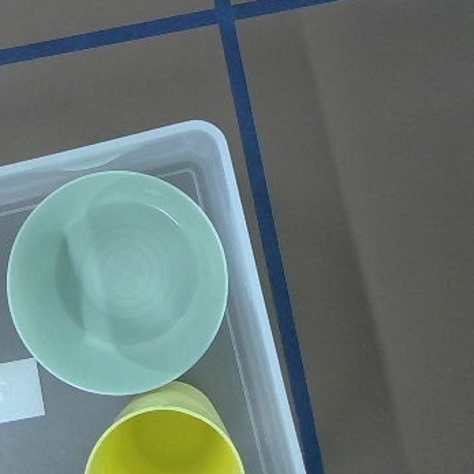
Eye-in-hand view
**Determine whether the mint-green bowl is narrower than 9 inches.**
Yes

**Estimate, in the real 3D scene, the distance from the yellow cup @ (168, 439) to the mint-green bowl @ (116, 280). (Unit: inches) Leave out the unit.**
3.8

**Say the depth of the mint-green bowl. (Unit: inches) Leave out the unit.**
15.1

